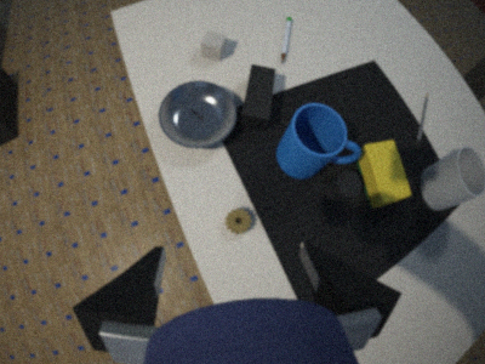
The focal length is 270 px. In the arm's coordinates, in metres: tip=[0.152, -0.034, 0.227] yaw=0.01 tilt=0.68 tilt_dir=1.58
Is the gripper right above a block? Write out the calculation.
Block: pixel (258, 97)
Going straight down, the gripper lands at: (220, 255)
Gap right in the picture ≈ 0.057 m
Gap up in the picture ≈ 0.212 m
Picture right, in the arm's axes = (cos(yaw), sin(yaw)) = (cos(0.01), sin(0.01)) = (1.000, 0.010)
Picture up, in the arm's axes = (-sin(yaw), cos(yaw)) = (-0.010, 1.000)
Move = gap right * picture right + gap up * picture up = 0.057 * (1.000, 0.010) + 0.212 * (-0.010, 1.000) = (0.055, 0.213) m
Target = tip + move = (0.152, -0.034) + (0.055, 0.213) = (0.207, 0.179) m
Distance to move = sqrt(0.055^2 + 0.213^2) = 0.220 m
Lined up (within 0.02 m)? 0.220 >= 0.02, so no
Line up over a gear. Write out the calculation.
Gear: pixel (241, 217)
Going straight down, the gripper lands at: (220, 255)
Gap right in the picture ≈ 0.026 m
Gap up in the picture ≈ 0.047 m
Picture right, in the arm's axes = (cos(yaw), sin(yaw)) = (cos(0.01), sin(0.01)) = (1.000, 0.010)
Picture up, in the arm's axes = (-sin(yaw), cos(yaw)) = (-0.010, 1.000)
Move = gap right * picture right + gap up * picture up = 0.026 * (1.000, 0.010) + 0.047 * (-0.010, 1.000) = (0.026, 0.047) m
Target = tip + move = (0.152, -0.034) + (0.026, 0.047) = (0.178, 0.013) m
Distance to move = sqrt(0.026^2 + 0.047^2) = 0.054 m
Lined up to begin with (within 0.02 m)? 0.054 >= 0.02, so no
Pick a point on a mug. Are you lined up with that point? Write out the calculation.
Mug: pixel (318, 138)
Going straight down, the gripper lands at: (220, 255)
Gap right in the picture ≈ 0.144 m
Gap up in the picture ≈ 0.155 m
Picture right, in the arm's axes = (cos(yaw), sin(yaw)) = (cos(0.01), sin(0.01)) = (1.000, 0.010)
Picture up, in the arm's axes = (-sin(yaw), cos(yaw)) = (-0.010, 1.000)
Move = gap right * picture right + gap up * picture up = 0.144 * (1.000, 0.010) + 0.155 * (-0.010, 1.000) = (0.142, 0.156) m
Target = tip + move = (0.152, -0.034) + (0.142, 0.156) = (0.294, 0.122) m
Distance to move = sqrt(0.142^2 + 0.156^2) = 0.211 m
Lined up (within 0.02 m)? 0.211 >= 0.02, so no
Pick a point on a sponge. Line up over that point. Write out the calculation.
Sponge: pixel (382, 174)
Going straight down, the gripper lands at: (220, 255)
Gap right in the picture ≈ 0.228 m
Gap up in the picture ≈ 0.092 m
Picture right, in the arm's axes = (cos(yaw), sin(yaw)) = (cos(0.01), sin(0.01)) = (1.000, 0.010)
Picture up, in the arm's axes = (-sin(yaw), cos(yaw)) = (-0.010, 1.000)
Move = gap right * picture right + gap up * picture up = 0.228 * (1.000, 0.010) + 0.092 * (-0.010, 1.000) = (0.227, 0.094) m
Target = tip + move = (0.152, -0.034) + (0.227, 0.094) = (0.379, 0.060) m
Distance to move = sqrt(0.227^2 + 0.094^2) = 0.246 m
Lined up to begin with (within 0.02 m)? 0.246 >= 0.02, so no
